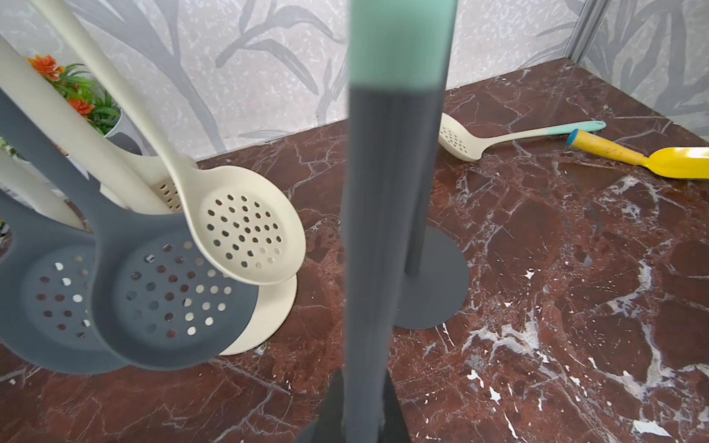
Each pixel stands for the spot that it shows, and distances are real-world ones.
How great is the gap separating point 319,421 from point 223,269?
14.8 cm

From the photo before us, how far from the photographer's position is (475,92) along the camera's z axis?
1.879ft

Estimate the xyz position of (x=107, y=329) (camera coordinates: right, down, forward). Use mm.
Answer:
(-152, 63, 180)

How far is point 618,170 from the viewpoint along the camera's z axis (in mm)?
413

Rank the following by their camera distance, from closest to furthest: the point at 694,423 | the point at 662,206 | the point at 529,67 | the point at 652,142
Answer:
the point at 694,423, the point at 662,206, the point at 652,142, the point at 529,67

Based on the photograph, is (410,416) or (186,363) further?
(410,416)

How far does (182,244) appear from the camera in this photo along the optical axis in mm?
219

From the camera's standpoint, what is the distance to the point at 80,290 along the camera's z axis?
0.701 feet

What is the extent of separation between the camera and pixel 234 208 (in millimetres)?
241

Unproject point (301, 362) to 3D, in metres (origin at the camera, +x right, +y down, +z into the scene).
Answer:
(-0.056, 0.144, 0.306)

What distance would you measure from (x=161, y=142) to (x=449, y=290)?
303 mm

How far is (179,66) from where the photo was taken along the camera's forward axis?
0.455 meters

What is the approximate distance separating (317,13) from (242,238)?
0.398m

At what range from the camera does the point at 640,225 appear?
1.167 feet

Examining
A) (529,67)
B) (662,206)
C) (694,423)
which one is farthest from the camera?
(529,67)

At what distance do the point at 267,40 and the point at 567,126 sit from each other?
519 millimetres

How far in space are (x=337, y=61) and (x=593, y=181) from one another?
46.3 cm

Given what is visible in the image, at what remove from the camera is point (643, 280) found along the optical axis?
12.33 inches

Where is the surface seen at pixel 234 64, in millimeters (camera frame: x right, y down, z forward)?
(-196, -241, 475)

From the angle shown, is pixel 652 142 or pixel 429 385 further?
pixel 652 142

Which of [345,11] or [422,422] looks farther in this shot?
[345,11]

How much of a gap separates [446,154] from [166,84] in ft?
1.532

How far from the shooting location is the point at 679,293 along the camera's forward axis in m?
0.301
